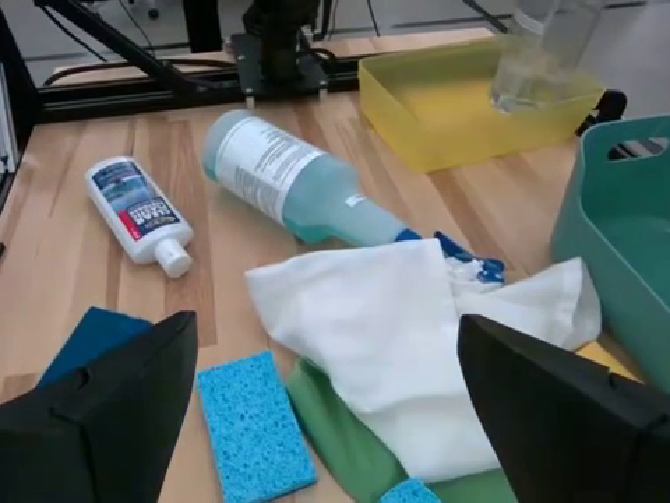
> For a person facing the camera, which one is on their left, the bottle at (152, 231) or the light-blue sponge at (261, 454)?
the light-blue sponge
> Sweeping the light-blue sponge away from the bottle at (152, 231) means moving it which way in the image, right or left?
right
